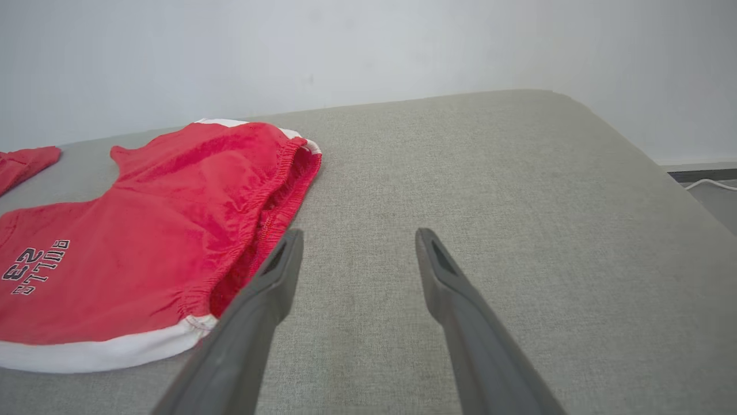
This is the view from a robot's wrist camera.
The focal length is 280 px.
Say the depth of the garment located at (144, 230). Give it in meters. Roughly 0.248 m
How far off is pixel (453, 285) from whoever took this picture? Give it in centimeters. Roughly 7.9 cm
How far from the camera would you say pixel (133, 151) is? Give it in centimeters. Roughly 36.0 cm
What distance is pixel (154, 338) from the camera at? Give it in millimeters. Roughly 166 mm
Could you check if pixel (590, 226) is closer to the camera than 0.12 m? Nope
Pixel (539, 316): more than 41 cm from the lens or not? Nope
